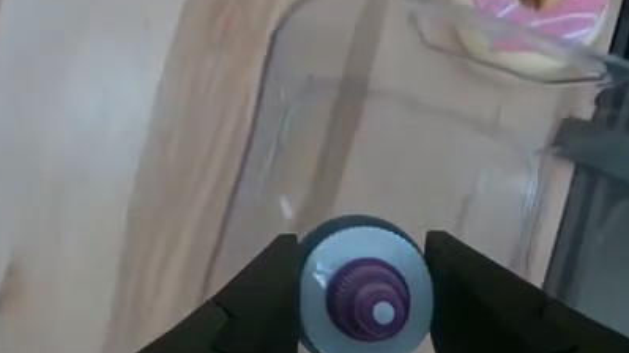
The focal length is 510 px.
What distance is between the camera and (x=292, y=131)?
10.71 inches

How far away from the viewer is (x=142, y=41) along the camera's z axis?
265mm

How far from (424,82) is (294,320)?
21.8 centimetres

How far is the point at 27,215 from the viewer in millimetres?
261

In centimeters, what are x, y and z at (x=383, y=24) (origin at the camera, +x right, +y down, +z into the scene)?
(3.8, -8.3, 27.6)

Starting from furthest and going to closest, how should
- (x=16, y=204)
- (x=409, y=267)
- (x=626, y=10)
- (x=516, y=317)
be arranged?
(x=626, y=10)
(x=16, y=204)
(x=409, y=267)
(x=516, y=317)

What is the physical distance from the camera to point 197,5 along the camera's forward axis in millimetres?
268

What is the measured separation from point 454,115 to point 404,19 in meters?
0.060

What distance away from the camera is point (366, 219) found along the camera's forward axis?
0.103 m

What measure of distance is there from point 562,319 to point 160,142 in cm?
23.2

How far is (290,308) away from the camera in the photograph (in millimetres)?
81

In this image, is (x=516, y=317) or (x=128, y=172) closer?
(x=516, y=317)

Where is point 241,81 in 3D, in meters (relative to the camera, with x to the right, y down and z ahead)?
(-0.038, -0.050, 0.270)

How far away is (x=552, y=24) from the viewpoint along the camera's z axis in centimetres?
25.5

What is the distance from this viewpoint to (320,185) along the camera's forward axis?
0.273 metres

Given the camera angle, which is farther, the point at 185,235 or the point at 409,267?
the point at 185,235

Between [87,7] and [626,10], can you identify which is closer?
[87,7]

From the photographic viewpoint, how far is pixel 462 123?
280 mm

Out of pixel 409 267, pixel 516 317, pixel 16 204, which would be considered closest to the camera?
pixel 516 317

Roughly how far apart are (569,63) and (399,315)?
142 millimetres

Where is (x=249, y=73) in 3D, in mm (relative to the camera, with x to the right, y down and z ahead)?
(-34, -55, 270)

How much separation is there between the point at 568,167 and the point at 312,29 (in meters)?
0.162
